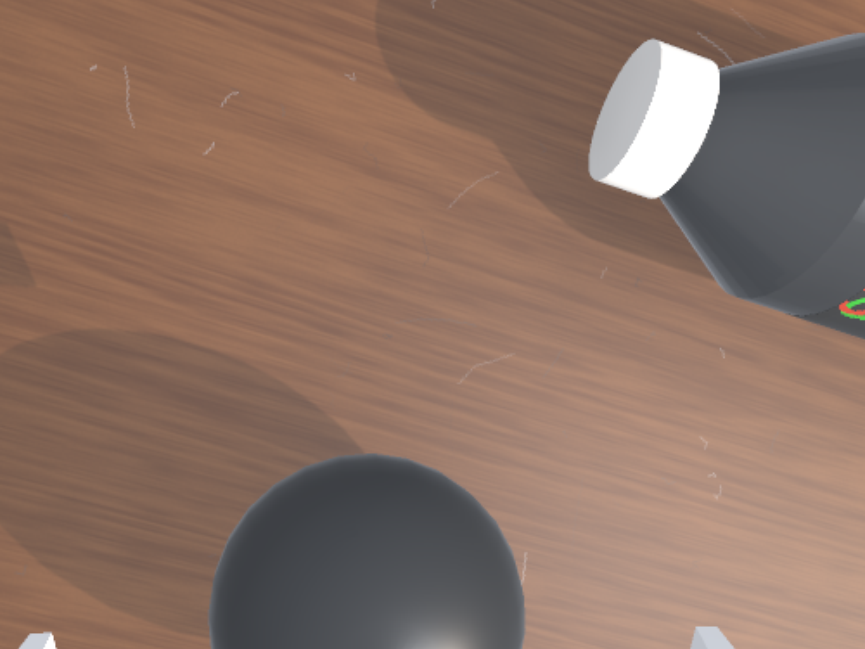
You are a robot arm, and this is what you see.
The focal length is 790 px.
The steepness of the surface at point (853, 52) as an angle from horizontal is 55°.
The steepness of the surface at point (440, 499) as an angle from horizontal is 64°.
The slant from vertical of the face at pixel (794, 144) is 57°.
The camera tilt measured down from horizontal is 79°.
